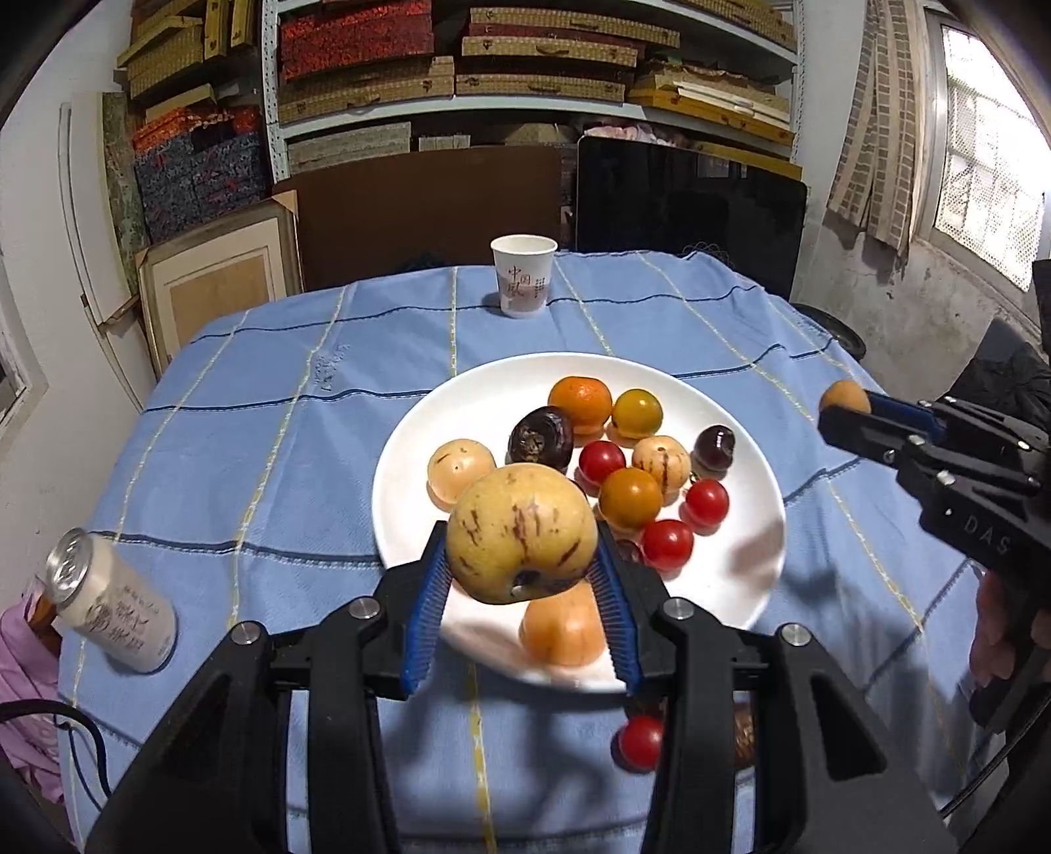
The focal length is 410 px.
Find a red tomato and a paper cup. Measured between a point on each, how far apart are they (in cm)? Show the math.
Red tomato: at (641, 742), depth ≈ 13.4 cm
Paper cup: at (521, 286), depth ≈ 41.8 cm
Offset in the image plane ≈ 30.0 cm
Depth offset = 41.8 − 13.4 = 28.4 cm
Straight-line distance = √(offset in the image plane² + depth offset²) = √(30.0² + 28.4²) = 41.3 cm
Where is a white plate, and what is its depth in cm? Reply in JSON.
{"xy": [741, 571], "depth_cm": 20.2}
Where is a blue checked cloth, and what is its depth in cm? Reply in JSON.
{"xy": [263, 408], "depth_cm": 32.9}
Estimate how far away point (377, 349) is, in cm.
39.9
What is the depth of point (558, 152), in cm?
102.4
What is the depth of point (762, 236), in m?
1.206
